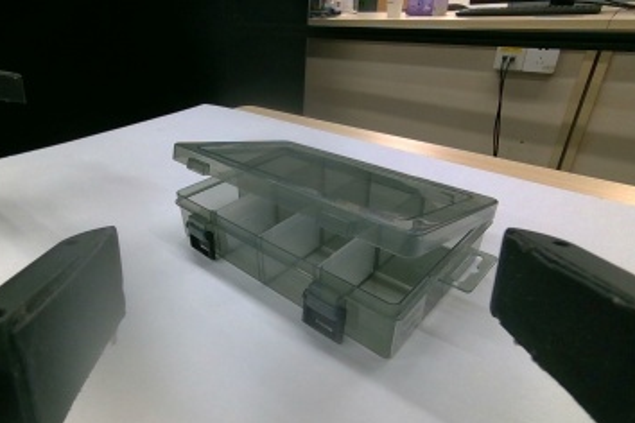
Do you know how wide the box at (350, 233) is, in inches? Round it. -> 8 inches
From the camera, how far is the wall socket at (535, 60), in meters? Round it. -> 1.22 meters
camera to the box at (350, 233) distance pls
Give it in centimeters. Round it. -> 20 centimeters
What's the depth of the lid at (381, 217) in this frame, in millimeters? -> 192 millimeters
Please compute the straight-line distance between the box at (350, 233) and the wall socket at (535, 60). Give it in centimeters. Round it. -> 139 centimeters
